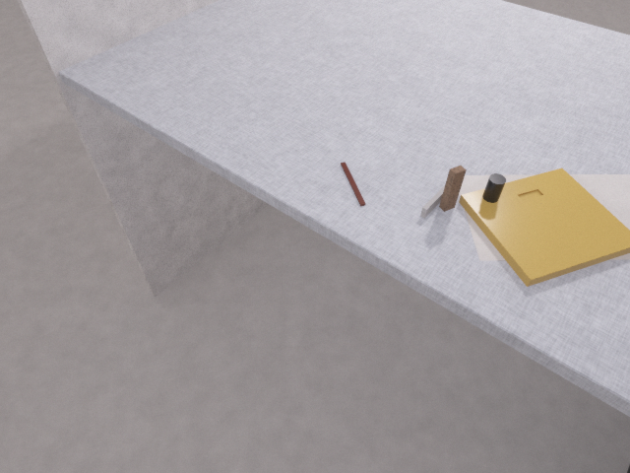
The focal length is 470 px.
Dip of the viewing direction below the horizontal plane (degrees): 48
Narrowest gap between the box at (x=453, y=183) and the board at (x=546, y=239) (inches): 0.6
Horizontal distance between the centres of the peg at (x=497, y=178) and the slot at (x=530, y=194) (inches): 2.8
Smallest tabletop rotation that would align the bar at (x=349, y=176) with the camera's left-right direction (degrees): 75
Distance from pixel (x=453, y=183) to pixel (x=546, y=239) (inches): 6.7
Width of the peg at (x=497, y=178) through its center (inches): 1.1
